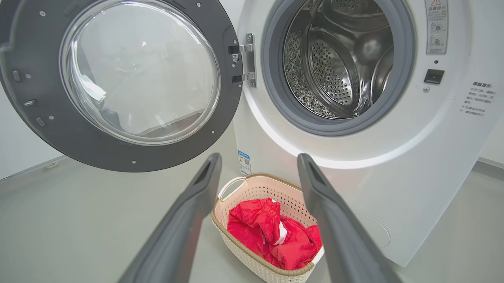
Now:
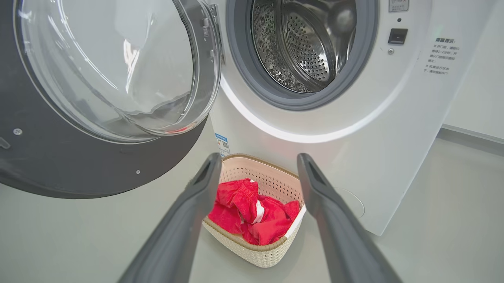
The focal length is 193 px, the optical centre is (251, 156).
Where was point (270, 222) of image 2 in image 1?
[294, 245]
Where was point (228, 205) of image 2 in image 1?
[250, 224]
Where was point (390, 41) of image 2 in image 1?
[425, 80]
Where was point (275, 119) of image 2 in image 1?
[301, 142]
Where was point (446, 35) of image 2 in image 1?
[483, 80]
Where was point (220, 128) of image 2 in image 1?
[243, 146]
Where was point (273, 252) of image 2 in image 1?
[298, 278]
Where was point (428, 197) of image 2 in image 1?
[451, 228]
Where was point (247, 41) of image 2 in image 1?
[278, 67]
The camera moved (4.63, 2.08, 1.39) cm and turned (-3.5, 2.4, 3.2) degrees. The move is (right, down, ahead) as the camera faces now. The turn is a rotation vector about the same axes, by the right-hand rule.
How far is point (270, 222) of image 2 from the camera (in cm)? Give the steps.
In image 1: (294, 245)
Lens distortion: small
Corrected for the turn = (294, 245) rotated by (3.5, -2.4, -3.2) degrees = (289, 228)
Disparity in x = 289 - 270 = 19 px
Pixels from centre = 289 - 251 = 38 px
Depth = (focal length · move right - pixels from centre · move ahead) / disparity = (193 · 4.63 - 38 · 1.39) / 19 = (893.59 - 52.82) / 19 = 840.77 / 19 = 44.3 cm
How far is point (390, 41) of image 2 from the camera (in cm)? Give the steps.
In image 1: (425, 80)
Lens distortion: too large to triangulate
Estimated depth ≈ 28.0 cm
